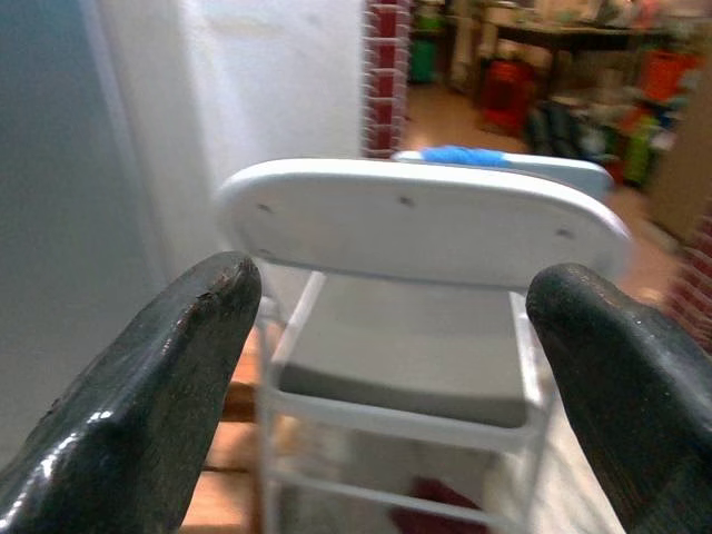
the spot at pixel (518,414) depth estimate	62 cm.
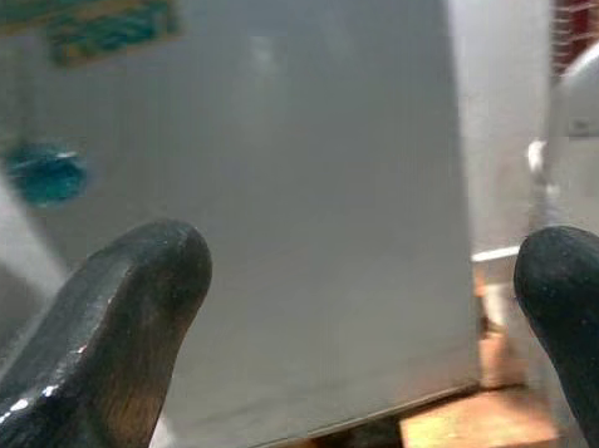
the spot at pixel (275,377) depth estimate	68 cm.
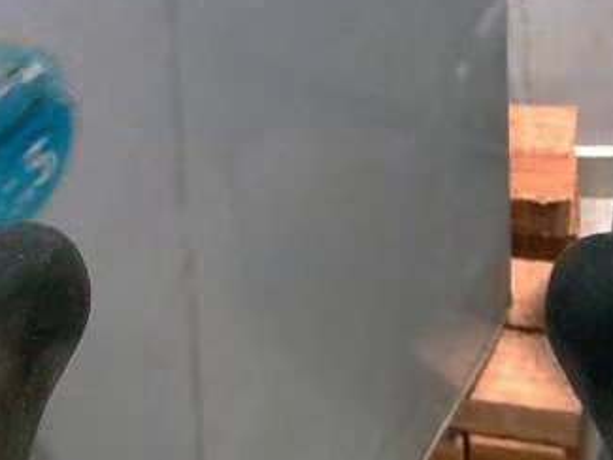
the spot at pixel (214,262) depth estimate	37 cm.
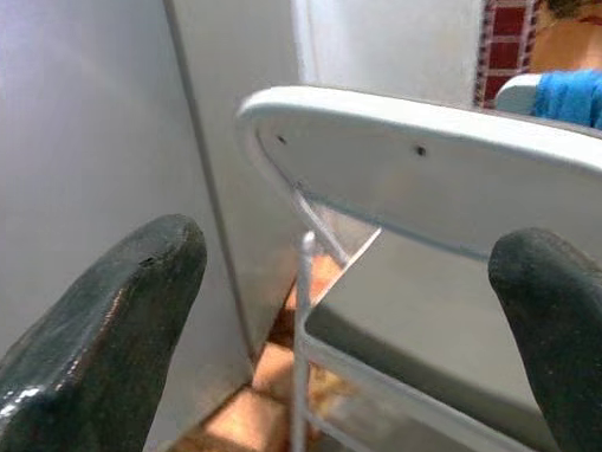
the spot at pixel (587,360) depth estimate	7 cm.
